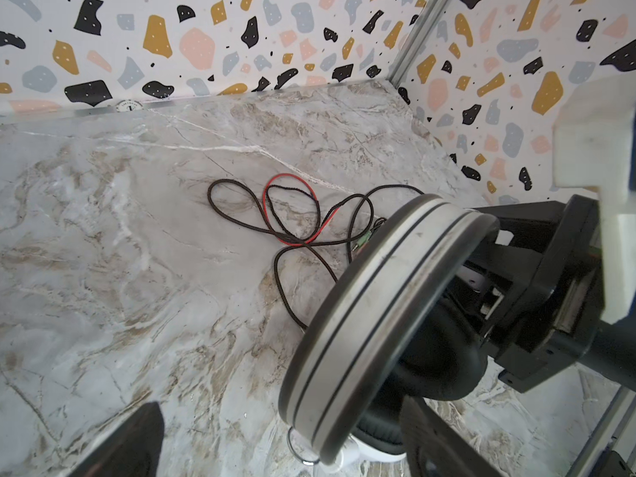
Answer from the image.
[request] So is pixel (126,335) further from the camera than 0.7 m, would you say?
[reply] No
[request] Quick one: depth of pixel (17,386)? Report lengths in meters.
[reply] Approximately 0.227 m
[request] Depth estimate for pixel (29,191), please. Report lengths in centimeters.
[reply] Approximately 30.9 cm
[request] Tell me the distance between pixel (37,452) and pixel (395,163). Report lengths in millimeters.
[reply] Approximately 625 mm
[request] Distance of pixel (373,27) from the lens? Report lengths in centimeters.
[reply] Approximately 63.0 cm
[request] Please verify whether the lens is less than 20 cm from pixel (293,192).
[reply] No
